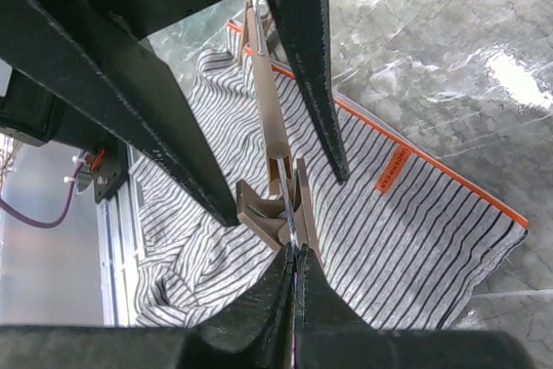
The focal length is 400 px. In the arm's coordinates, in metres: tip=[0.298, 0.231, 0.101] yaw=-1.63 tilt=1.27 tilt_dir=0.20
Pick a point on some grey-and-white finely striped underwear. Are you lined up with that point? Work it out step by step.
Grey-and-white finely striped underwear: at (408, 250)
Spot straight below the gripper: (412, 280)
Offset right in the picture ≈ -0.001 m
Offset up in the picture ≈ 0.016 m
Picture right, in the arm's axes = (cos(yaw), sin(yaw)) = (cos(-1.63), sin(-1.63)) = (-0.059, -0.998)
Picture up, in the arm's axes = (-sin(yaw), cos(yaw)) = (0.998, -0.059)
Move = offset right * picture right + offset up * picture up = -0.001 * (-0.059, -0.998) + 0.016 * (0.998, -0.059) = (0.016, 0.000) m
New position = tip + move = (0.298, 0.231) + (0.016, 0.000) = (0.314, 0.231) m
Length of the move = sqrt(0.016^2 + 0.000^2) = 0.016 m
Lined up (within 0.02 m)? 0.016 < 0.02, so yes
